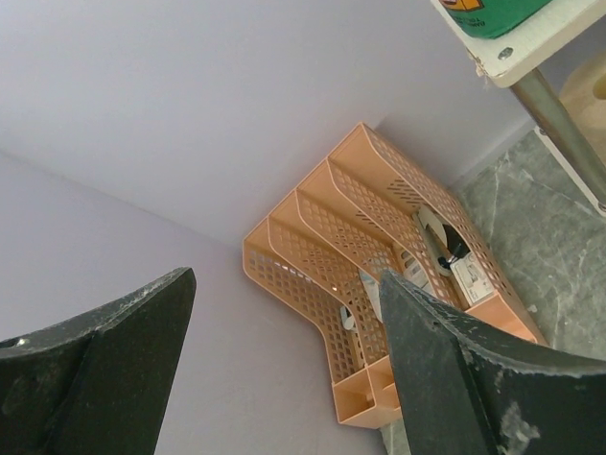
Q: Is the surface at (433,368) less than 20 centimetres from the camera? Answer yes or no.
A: Yes
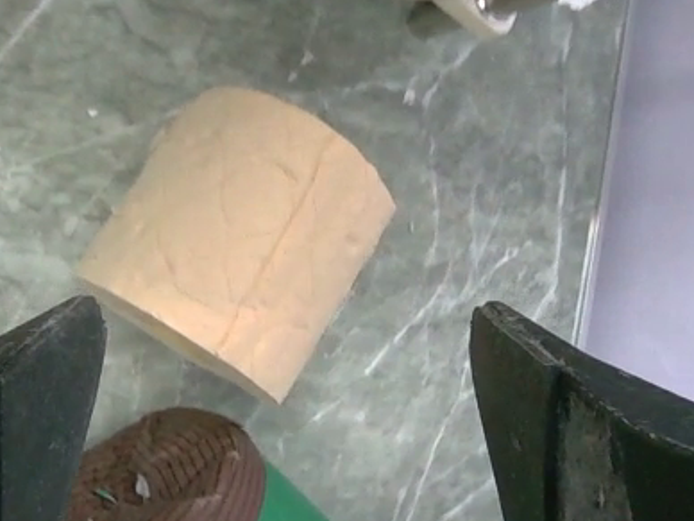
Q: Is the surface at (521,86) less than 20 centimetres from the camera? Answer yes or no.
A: No
